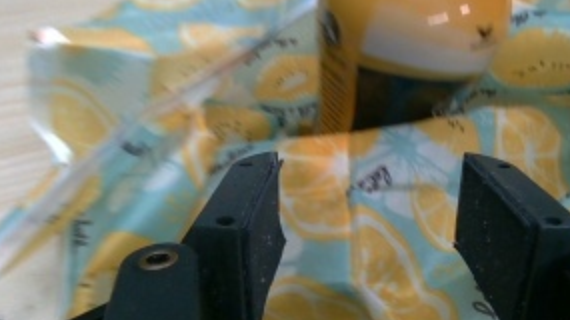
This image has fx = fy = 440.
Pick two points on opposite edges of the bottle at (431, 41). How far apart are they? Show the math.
Real size ≈ 5.2 cm
Edges: (319, 41), (497, 41)
Size in pixels = 497 - 319 = 178 px
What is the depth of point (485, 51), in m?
0.124
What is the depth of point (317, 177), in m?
0.122
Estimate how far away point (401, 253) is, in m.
0.125
